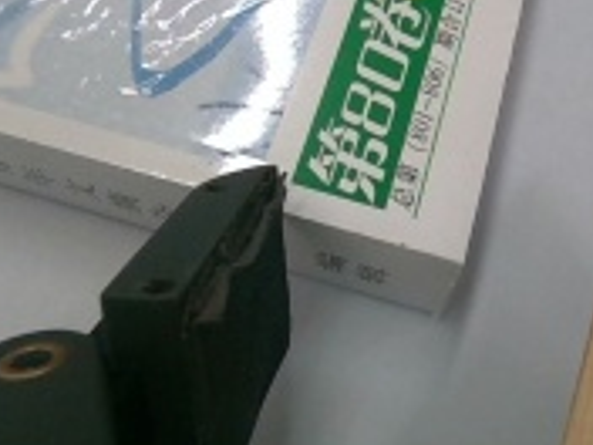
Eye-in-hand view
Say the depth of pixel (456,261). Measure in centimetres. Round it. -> about 10 centimetres
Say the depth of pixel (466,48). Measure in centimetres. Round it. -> about 12 centimetres
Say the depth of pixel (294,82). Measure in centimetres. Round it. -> about 11 centimetres
